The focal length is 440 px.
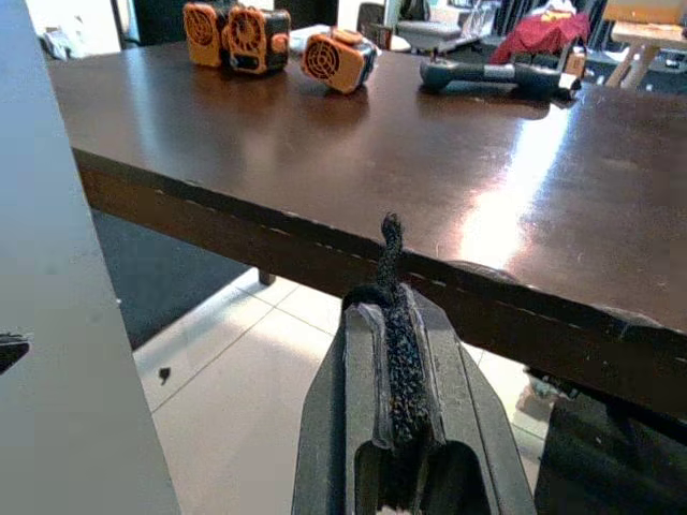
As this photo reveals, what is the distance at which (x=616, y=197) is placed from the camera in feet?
1.13

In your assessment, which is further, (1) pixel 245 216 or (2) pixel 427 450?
(1) pixel 245 216

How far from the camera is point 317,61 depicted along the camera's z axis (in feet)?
1.78

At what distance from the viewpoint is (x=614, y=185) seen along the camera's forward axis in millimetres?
365

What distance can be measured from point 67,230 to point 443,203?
290mm

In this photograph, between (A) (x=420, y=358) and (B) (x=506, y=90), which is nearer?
(A) (x=420, y=358)

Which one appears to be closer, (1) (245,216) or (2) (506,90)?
(1) (245,216)

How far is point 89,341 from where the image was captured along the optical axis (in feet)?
1.22

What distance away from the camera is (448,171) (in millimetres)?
370

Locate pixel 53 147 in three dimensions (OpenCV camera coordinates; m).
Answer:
(-0.212, -0.075, 0.315)

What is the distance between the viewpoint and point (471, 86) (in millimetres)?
652

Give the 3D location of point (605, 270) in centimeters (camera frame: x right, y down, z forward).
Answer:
(15.5, 1.2, 25.6)

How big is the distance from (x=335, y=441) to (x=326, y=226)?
21.7 centimetres

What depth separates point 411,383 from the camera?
7.6cm

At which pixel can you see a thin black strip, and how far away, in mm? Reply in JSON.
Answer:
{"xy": [391, 241], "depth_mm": 124}

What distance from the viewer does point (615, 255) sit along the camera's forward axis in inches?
10.63

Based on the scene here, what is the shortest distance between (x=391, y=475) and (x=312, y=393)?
0.062 ft

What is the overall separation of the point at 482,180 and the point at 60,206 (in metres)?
0.33
